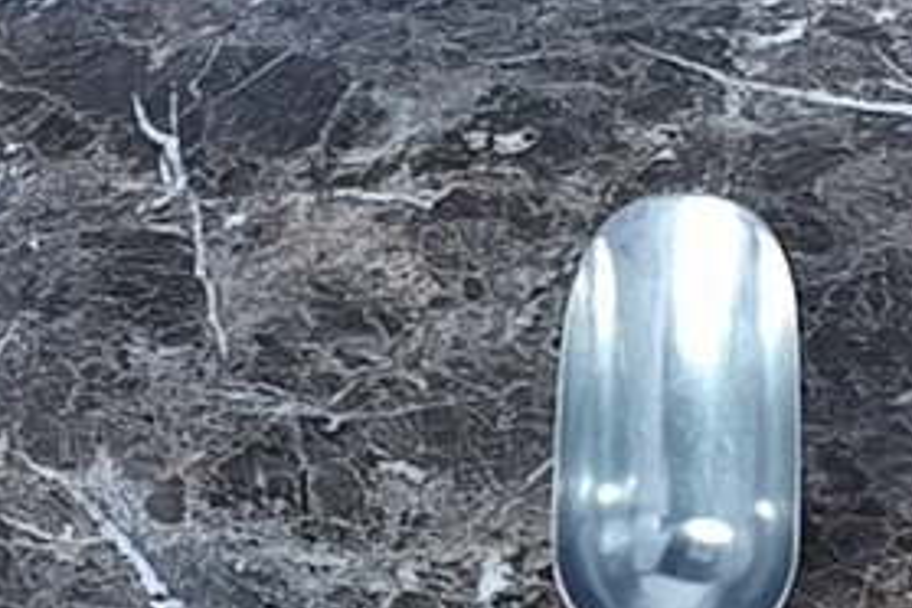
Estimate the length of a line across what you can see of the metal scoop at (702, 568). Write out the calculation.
Actual size ≈ 5.5 cm
Edges: (557, 568), (795, 568)
Size in pixels = 795 - 557 = 238 px
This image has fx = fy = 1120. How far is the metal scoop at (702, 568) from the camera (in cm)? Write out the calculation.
Depth = focal length × actual size / size in pixels = 1120 × 5.5 / 238 = 25.9 cm
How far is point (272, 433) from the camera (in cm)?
34.4
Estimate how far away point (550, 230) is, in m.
0.370
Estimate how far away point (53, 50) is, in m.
0.523
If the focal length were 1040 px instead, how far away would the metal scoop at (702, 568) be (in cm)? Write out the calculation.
Depth = focal length × actual size / size in pixels = 1040 × 5.5 / 238 = 24.0 cm
